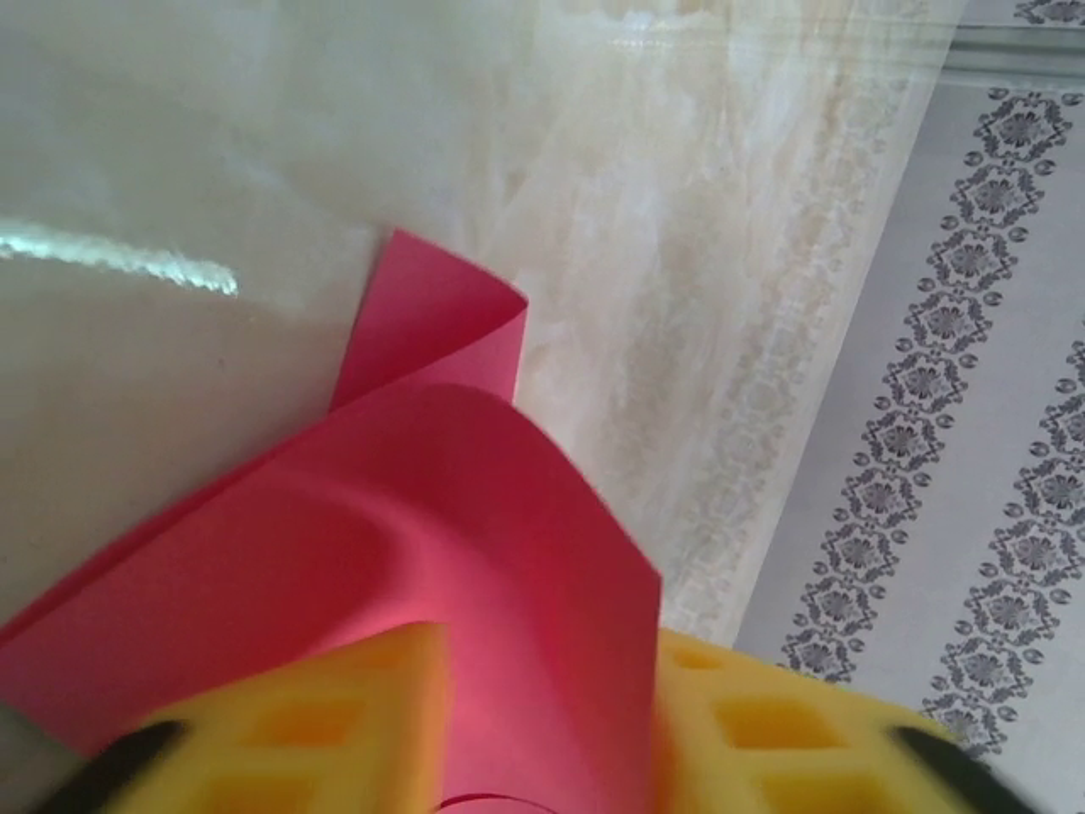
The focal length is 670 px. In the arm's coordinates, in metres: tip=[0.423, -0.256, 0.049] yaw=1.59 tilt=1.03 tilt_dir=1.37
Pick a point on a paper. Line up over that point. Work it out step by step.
Paper: pixel (424, 504)
Where the gripper would land: (459, 613)
Gap right in the picture ≈ 0.002 m
Gap up in the picture ≈ 0.018 m
Picture right, in the arm's axes = (cos(yaw), sin(yaw)) = (cos(1.59), sin(1.59)) = (-0.019, 1.000)
Picture up, in the arm's axes = (-sin(yaw), cos(yaw)) = (-1.000, -0.019)
Move = gap right · picture right + gap up · picture up = 0.002 · (-0.019, 1.000) + 0.018 · (-1.000, -0.019) = (-0.018, 0.002) m
New position = tip + move = (0.423, -0.256) + (-0.018, 0.002) = (0.405, -0.254) m
Length of the move = √((-0.018)² + 0.002²) = 0.018 m
Lined up before moving (within 0.02 m)? 0.018 < 0.02, so yes
